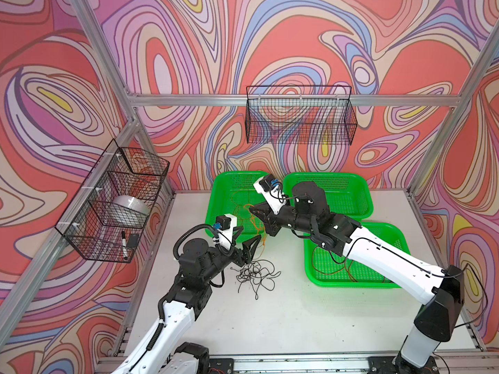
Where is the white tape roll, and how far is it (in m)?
(134, 209), 0.715 m
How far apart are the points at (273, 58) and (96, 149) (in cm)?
63.3
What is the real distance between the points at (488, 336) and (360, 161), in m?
0.80
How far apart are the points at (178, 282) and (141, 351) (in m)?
0.17
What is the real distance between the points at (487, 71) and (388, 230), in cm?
62.0
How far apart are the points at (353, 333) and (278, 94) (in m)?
0.88
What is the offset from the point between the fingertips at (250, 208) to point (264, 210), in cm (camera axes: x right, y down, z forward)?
4.1, 0.7, -6.1
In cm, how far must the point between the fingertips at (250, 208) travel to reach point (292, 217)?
14.9
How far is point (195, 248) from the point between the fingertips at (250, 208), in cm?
18.9
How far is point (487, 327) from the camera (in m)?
0.84
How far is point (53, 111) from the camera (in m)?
0.63
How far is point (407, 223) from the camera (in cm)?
112.7
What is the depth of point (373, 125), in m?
1.04
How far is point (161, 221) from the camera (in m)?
1.17
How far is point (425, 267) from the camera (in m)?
0.47
